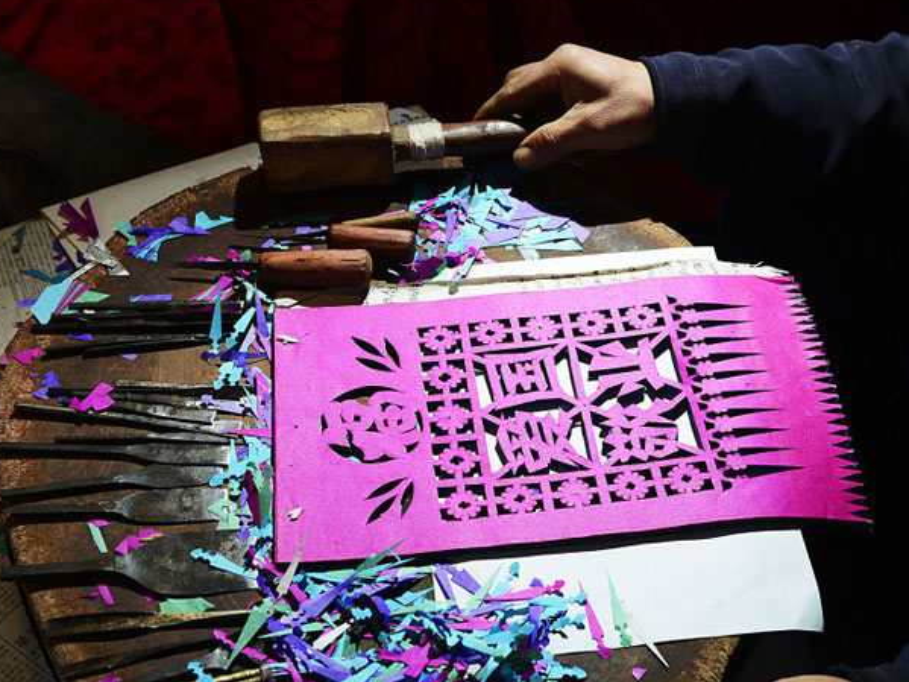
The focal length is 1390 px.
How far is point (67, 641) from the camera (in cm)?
73.5
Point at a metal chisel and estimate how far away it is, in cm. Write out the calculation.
Location: (160, 565)
Endpoints: (5, 568), (242, 562)
Apparent size = sqrt((242 - 5)**2 + (568 - 562)**2) = 237 px
Actual size ~ 12.9 cm
Depth = focal length * actual size / apparent size = 1390 * 12.9 / 237 = 75.7 cm
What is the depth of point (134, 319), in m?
0.861
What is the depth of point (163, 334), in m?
0.859
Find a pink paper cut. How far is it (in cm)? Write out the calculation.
Location: (556, 418)
Endpoints: (273, 432), (833, 400)
Apparent size = sqrt((833 - 273)**2 + (432 - 400)**2) = 561 px
Actual size ~ 33.3 cm
Depth = focal length * actual size / apparent size = 1390 * 33.3 / 561 = 82.5 cm
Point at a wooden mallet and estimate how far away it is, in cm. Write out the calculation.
Location: (363, 145)
Endpoints: (260, 151), (524, 135)
Apparent size = sqrt((524 - 260)**2 + (151 - 135)**2) = 264 px
Actual size ~ 17.4 cm
Depth = focal length * actual size / apparent size = 1390 * 17.4 / 264 = 91.6 cm
